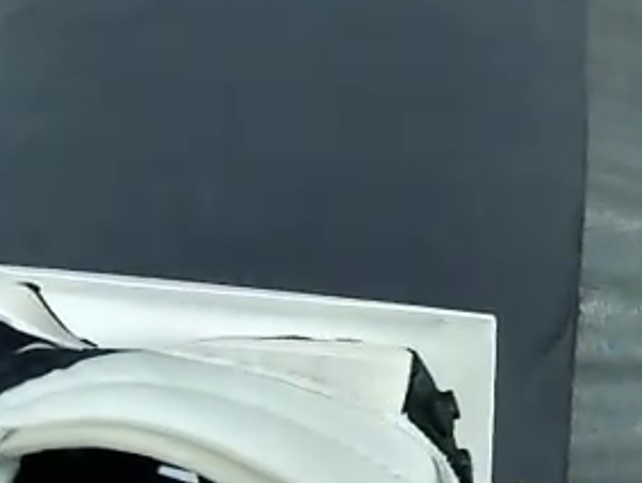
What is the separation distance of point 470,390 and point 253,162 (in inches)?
10.11

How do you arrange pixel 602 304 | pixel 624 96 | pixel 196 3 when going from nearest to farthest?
pixel 602 304
pixel 624 96
pixel 196 3

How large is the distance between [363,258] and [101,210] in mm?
236

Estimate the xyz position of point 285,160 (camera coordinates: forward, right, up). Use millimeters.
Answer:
(388, -31, 65)

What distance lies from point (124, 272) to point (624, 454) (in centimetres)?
45.7

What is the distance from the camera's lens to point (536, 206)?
36.6cm

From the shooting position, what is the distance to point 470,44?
1.309ft

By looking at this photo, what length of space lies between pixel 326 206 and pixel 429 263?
3.61 inches

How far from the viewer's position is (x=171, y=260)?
0.380 meters

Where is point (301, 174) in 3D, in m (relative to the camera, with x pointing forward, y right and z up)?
(0.385, -0.017, 0.053)

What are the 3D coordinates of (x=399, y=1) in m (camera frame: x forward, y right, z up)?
(0.413, 0.058, 0.228)

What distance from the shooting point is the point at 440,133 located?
38.3 centimetres

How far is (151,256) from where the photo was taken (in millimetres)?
383

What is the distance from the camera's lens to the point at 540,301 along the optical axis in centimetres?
35.0

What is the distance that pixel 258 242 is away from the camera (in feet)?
1.238

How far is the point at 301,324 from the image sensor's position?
0.747ft

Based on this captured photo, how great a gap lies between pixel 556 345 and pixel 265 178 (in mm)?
271

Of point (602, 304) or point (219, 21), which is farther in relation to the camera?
point (219, 21)

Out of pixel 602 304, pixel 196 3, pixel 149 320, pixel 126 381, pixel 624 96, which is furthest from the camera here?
pixel 196 3

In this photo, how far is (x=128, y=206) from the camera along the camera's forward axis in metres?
0.393

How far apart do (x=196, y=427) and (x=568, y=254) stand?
14.20 inches

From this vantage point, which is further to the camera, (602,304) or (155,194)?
(155,194)

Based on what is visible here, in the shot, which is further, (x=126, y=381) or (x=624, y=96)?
(x=624, y=96)
